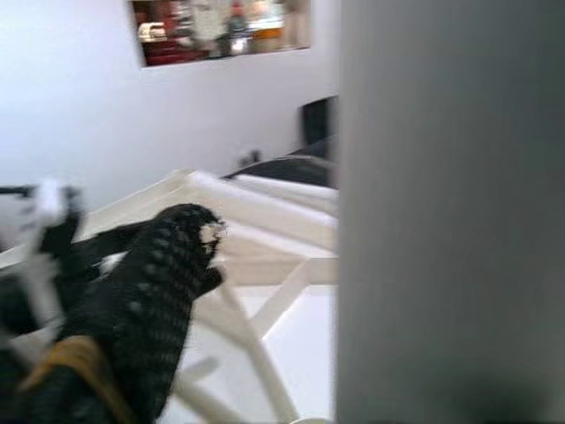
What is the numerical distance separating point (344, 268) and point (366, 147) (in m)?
0.025

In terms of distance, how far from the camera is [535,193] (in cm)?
5.7

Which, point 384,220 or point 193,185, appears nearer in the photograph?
point 384,220

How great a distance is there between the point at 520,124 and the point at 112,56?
95.6 centimetres

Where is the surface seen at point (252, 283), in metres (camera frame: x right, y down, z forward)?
(-0.031, 0.083, 0.401)

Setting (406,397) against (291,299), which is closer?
(406,397)

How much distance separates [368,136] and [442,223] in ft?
0.071

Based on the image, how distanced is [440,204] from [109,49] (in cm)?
95.3

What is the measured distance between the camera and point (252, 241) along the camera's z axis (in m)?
0.481

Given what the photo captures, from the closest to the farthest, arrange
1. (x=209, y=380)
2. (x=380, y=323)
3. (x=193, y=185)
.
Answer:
(x=380, y=323)
(x=209, y=380)
(x=193, y=185)

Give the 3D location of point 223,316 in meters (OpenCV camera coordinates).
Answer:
(-0.053, 0.100, 0.333)

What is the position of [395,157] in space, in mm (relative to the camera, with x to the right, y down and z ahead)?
(21, -10, 66)

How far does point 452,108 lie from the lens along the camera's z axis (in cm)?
5.9

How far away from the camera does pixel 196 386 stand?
0.280 m

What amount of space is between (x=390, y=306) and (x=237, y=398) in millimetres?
256

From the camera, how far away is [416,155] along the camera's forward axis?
0.064 metres

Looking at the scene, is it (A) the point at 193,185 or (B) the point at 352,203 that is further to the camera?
(A) the point at 193,185

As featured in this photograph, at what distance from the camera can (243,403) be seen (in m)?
0.266

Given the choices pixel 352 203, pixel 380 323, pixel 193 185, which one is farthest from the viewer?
pixel 193 185

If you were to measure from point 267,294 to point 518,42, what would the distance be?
1.137ft

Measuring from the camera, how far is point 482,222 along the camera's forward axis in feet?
0.200

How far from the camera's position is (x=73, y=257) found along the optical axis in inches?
9.37

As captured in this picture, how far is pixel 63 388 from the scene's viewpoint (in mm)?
91
